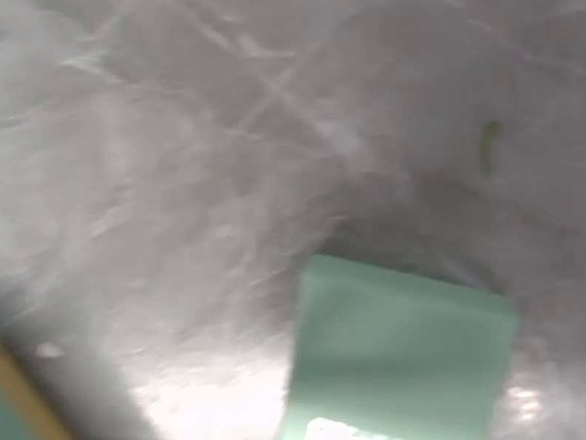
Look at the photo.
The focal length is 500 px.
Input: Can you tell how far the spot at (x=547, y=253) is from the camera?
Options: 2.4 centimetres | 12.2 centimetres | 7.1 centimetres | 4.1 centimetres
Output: 12.2 centimetres
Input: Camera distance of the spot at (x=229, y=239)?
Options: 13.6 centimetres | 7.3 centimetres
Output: 13.6 centimetres
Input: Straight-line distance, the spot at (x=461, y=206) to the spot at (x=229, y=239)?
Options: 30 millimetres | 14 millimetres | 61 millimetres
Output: 61 millimetres
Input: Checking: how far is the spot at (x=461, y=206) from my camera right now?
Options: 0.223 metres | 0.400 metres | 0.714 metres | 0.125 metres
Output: 0.125 metres
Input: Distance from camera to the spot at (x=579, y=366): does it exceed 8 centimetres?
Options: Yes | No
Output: Yes
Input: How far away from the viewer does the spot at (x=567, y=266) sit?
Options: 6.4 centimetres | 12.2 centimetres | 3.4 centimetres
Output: 12.2 centimetres
